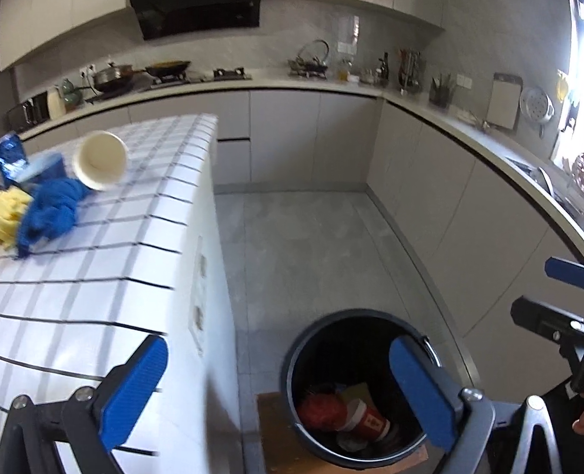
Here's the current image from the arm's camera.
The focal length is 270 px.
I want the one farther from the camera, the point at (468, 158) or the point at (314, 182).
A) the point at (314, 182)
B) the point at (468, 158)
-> A
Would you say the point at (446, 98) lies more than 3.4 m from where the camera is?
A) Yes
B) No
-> B
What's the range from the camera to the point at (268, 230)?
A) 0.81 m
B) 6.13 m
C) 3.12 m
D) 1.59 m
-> D
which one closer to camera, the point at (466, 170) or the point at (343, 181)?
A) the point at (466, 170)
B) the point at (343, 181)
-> A
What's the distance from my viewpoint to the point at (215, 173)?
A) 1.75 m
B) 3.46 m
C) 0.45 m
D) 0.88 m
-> A
